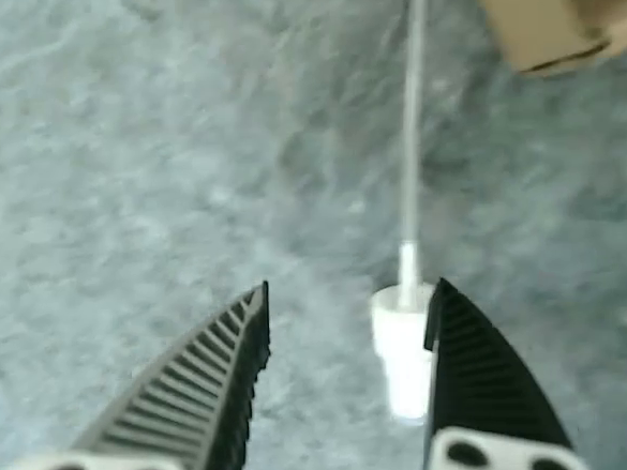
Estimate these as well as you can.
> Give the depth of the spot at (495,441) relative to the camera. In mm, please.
75
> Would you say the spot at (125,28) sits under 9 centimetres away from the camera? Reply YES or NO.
NO
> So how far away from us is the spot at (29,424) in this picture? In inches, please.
7.5
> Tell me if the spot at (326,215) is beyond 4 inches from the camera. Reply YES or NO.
YES
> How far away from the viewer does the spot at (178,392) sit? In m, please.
0.092
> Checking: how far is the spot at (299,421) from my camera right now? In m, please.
0.174
